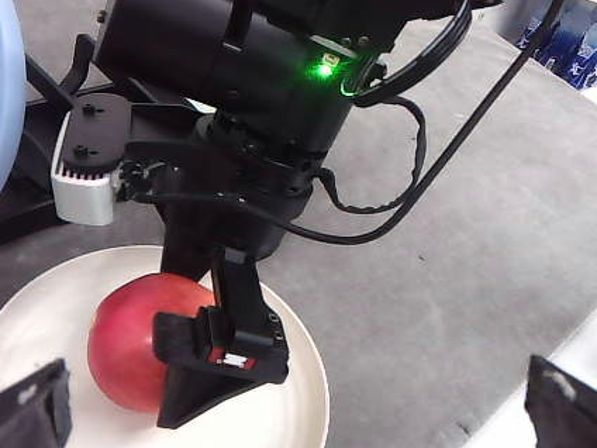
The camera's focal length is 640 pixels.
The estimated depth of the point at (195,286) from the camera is 0.353 m.
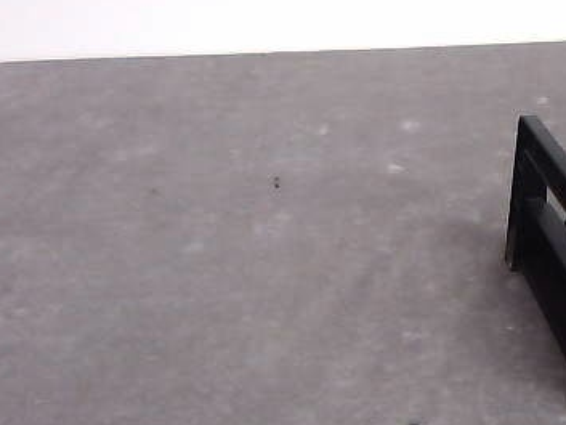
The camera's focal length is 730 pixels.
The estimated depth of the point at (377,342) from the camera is 0.324 m.
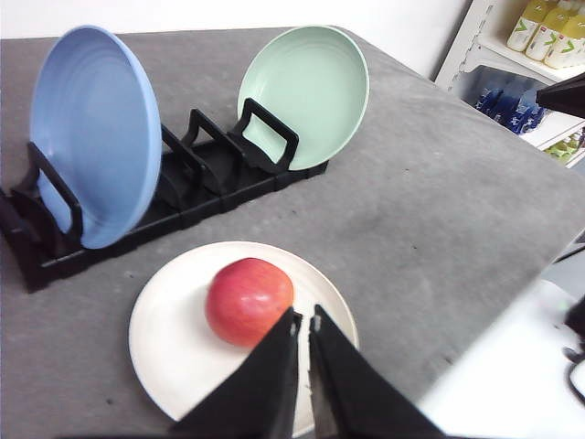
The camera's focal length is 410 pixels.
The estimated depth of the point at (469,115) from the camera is 0.935 m.
